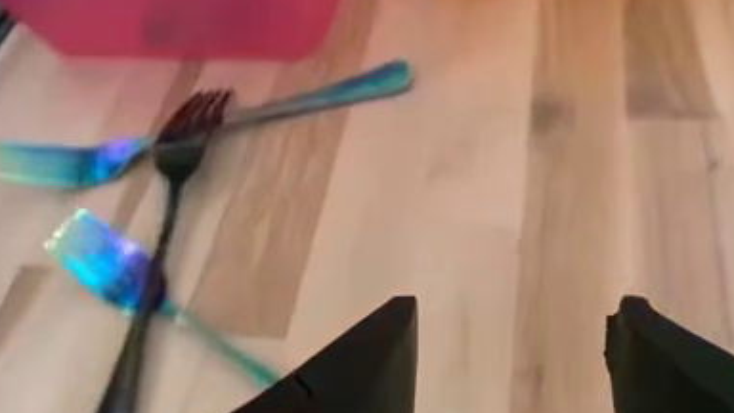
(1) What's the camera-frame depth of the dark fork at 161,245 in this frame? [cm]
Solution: 28.1
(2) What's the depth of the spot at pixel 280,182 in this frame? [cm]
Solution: 29.0
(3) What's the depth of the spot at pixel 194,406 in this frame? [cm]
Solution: 23.7
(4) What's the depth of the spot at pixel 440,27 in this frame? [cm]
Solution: 32.6
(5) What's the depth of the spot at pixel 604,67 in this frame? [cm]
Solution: 28.4
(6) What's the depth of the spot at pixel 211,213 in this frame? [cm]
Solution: 28.9
